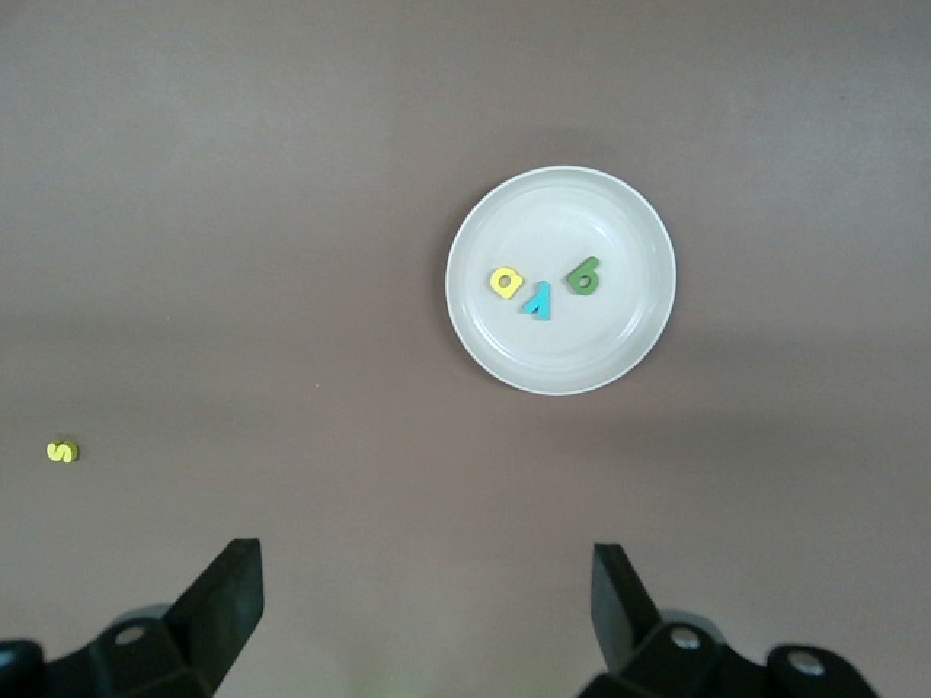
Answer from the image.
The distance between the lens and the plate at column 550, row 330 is 20 inches.
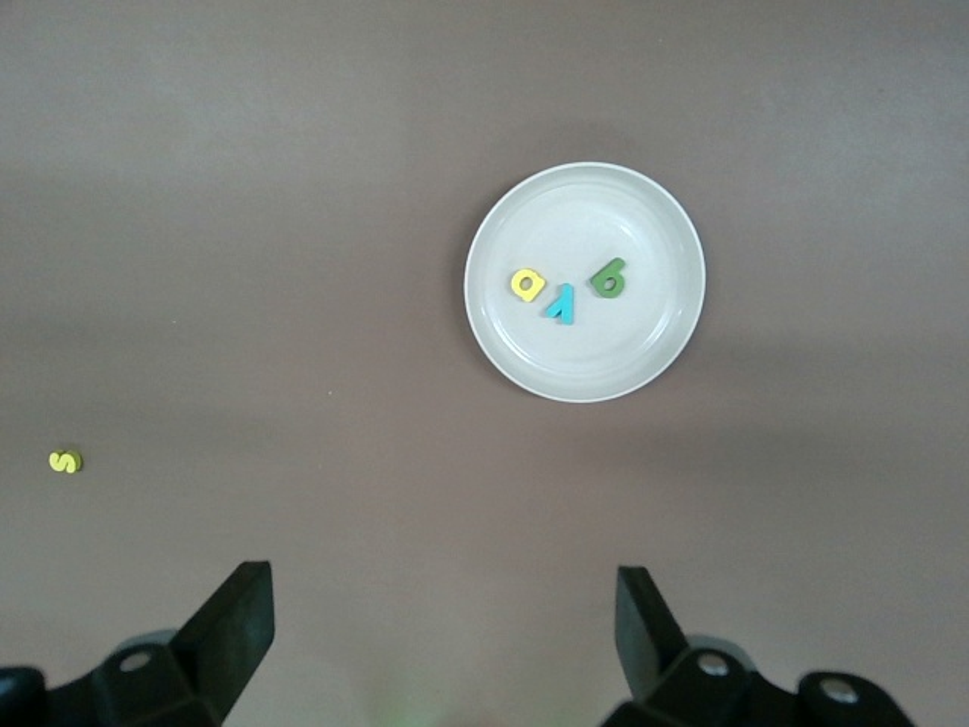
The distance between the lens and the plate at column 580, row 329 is 20 inches.
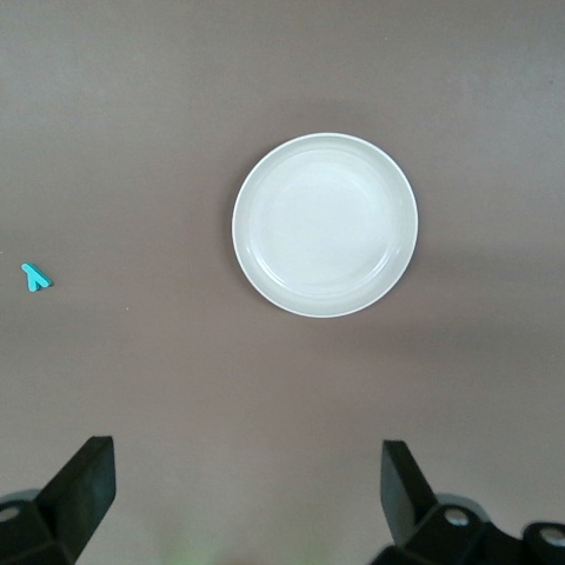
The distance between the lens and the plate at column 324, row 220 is 20 inches.
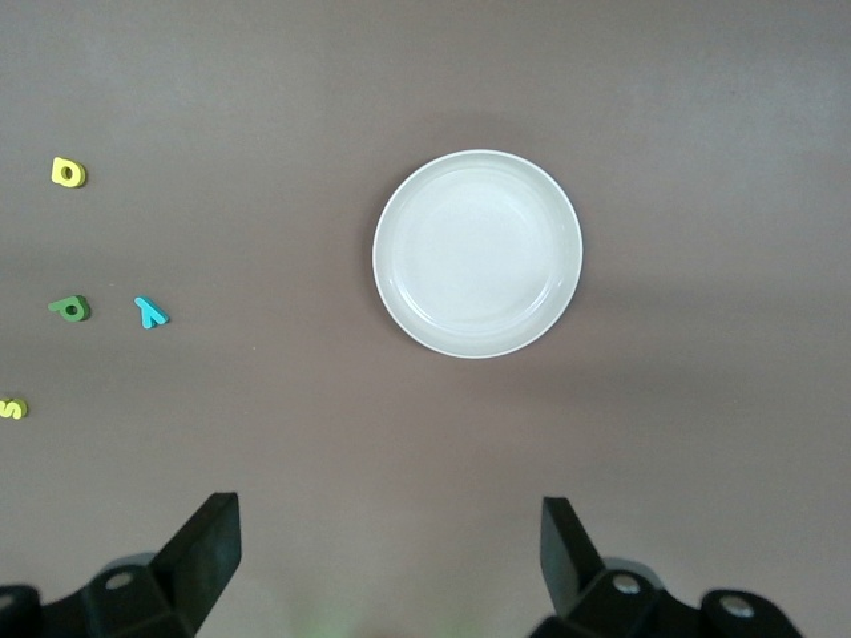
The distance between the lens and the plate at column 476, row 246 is 20 inches.
